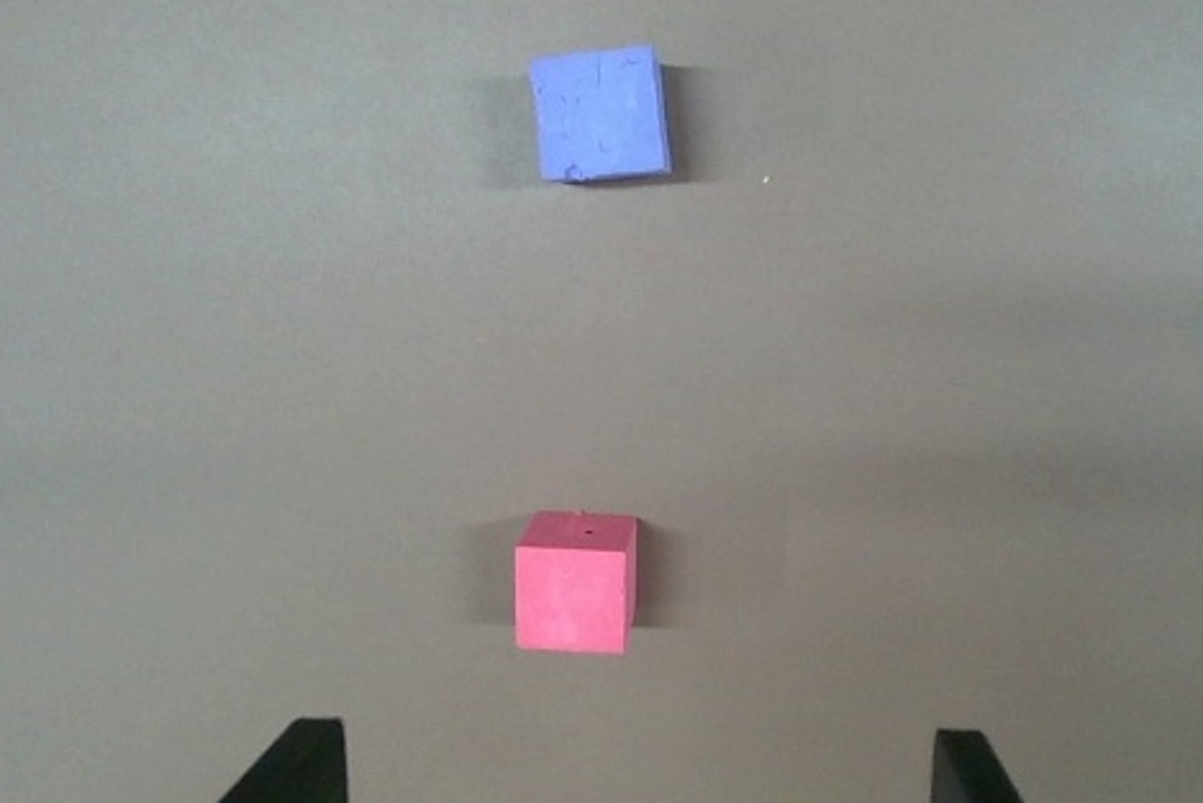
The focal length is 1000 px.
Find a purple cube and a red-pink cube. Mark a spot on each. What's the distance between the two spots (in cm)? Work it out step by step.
Purple cube: pixel (601, 109), depth ≈ 48.4 cm
Red-pink cube: pixel (578, 557), depth ≈ 53.1 cm
Difference in the image plane ≈ 22.6 cm
Depth difference = 53.1 - 48.4 = 4.7 cm
Total distance = √(difference in the image plane² + depth difference²) = √(22.6² + 4.7²) = 23.1 cm
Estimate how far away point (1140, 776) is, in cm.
61.1
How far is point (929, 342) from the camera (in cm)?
56.0
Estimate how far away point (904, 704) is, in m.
0.605
